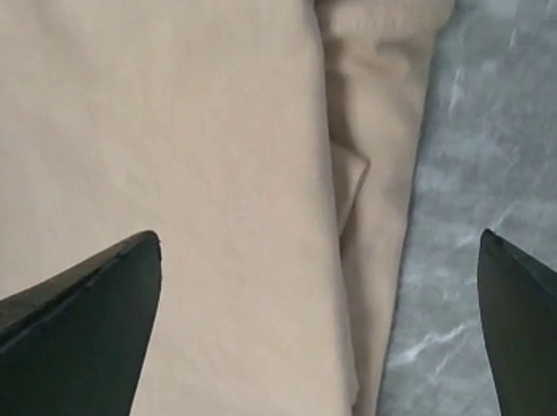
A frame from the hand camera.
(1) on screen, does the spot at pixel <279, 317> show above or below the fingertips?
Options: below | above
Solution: below
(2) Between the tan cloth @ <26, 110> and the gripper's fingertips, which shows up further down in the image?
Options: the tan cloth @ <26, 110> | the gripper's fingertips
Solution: the gripper's fingertips
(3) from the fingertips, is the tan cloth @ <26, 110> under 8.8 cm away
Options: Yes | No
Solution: No
